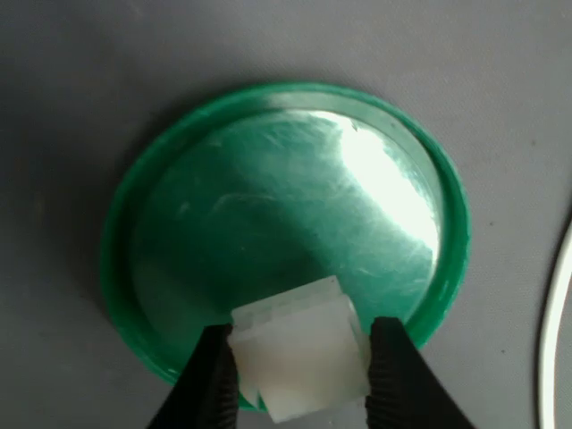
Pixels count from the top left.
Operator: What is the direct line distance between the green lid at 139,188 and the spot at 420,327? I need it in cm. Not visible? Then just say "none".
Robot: It comes to 8.7 centimetres.
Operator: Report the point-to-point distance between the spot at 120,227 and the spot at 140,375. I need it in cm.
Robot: They're about 4.6 centimetres apart.
